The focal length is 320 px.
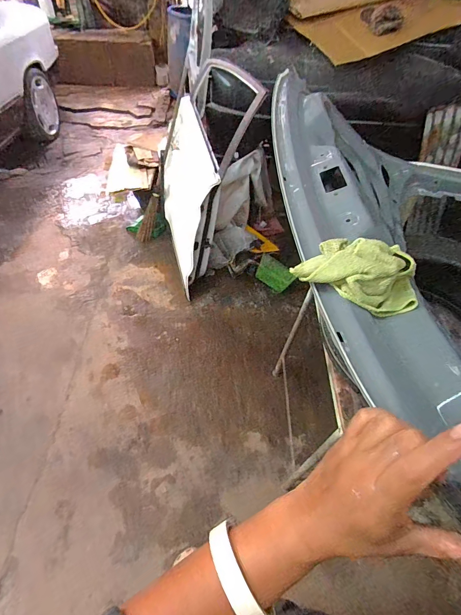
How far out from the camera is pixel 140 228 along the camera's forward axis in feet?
8.178

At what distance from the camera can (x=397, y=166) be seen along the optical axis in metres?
1.214

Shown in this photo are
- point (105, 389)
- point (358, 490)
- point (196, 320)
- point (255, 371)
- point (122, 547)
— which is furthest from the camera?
point (196, 320)

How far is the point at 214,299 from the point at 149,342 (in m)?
0.536

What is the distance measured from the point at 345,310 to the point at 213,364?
1493mm

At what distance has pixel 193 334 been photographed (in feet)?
6.369

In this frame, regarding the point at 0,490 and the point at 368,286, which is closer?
the point at 368,286

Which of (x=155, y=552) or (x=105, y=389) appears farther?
(x=105, y=389)

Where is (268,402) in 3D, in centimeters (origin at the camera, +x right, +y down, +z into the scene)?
(20.1, 50.2, 170.4)

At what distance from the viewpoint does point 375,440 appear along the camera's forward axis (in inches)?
9.82

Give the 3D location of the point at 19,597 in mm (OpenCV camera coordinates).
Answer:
(-740, 1013, 1121)

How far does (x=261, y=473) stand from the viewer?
147.0cm

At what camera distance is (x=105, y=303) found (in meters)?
2.039

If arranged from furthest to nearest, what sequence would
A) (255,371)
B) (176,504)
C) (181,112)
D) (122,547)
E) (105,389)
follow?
1. (181,112)
2. (255,371)
3. (105,389)
4. (176,504)
5. (122,547)

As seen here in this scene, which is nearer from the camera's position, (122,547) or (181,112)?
(122,547)

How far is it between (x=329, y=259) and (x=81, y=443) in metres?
1.500

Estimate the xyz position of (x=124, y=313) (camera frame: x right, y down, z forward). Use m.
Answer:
(-0.653, 0.037, 1.997)

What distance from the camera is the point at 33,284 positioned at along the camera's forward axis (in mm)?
2081

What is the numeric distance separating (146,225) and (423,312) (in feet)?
7.610

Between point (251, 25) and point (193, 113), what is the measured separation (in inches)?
23.72

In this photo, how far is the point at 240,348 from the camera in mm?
1933

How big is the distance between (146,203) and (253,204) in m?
0.867

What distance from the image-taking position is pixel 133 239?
2.529m
